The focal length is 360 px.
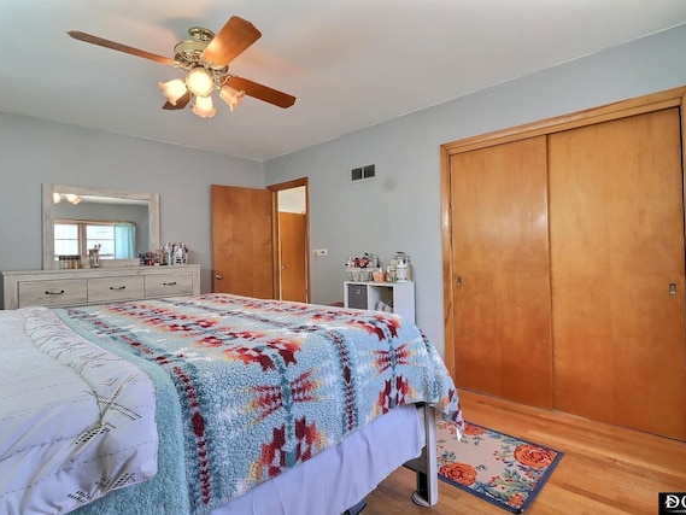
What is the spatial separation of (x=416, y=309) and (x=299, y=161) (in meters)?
2.35

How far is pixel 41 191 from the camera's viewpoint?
3387 mm

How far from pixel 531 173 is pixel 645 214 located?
755 millimetres

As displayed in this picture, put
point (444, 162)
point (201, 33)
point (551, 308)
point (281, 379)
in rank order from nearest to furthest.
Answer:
point (281, 379) → point (201, 33) → point (551, 308) → point (444, 162)

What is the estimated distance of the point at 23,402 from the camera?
732 mm

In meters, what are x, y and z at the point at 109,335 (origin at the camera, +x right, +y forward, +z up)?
(-0.89, 1.42, -0.30)

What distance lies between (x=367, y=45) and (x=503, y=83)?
119 centimetres

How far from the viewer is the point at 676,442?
2.06m

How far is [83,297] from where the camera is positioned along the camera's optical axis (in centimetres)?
326

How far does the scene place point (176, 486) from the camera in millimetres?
821

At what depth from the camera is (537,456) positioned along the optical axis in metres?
1.98

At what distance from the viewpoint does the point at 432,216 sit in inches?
124

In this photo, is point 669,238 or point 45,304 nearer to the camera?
point 669,238

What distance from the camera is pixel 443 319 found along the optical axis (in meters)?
3.09

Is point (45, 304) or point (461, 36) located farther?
point (45, 304)

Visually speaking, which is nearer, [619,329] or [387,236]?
[619,329]

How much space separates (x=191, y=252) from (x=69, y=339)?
10.4 ft

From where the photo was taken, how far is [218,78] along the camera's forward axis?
212 centimetres

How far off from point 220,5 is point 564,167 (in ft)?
7.78

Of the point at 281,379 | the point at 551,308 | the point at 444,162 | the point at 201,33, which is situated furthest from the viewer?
the point at 444,162

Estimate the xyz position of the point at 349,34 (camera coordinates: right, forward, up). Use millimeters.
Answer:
(40, 2110, 1303)

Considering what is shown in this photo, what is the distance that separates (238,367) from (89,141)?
11.9ft

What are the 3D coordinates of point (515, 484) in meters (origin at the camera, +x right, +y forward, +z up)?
(0.85, 1.74, -1.12)
